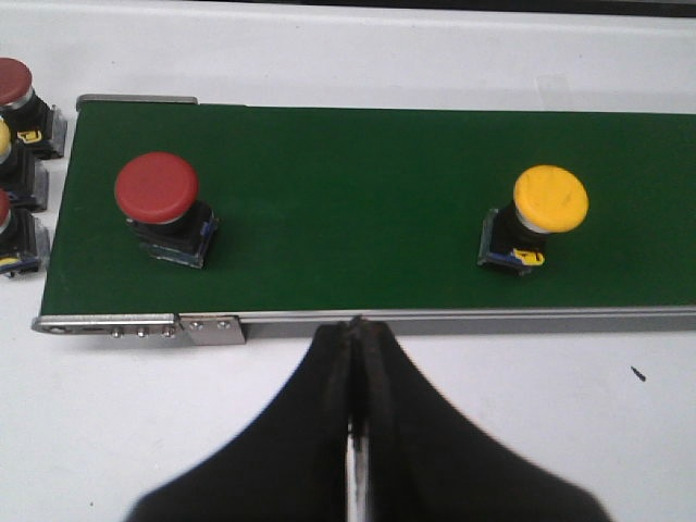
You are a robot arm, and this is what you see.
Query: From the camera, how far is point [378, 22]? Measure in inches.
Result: Roughly 20 inches.
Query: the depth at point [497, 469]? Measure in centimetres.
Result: Roughly 6 centimetres.
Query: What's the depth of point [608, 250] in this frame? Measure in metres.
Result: Roughly 0.34 metres.
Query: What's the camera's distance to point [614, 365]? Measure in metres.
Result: Roughly 0.39 metres.
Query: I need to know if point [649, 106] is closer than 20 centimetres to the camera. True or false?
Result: False.
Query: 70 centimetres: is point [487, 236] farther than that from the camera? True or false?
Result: False.
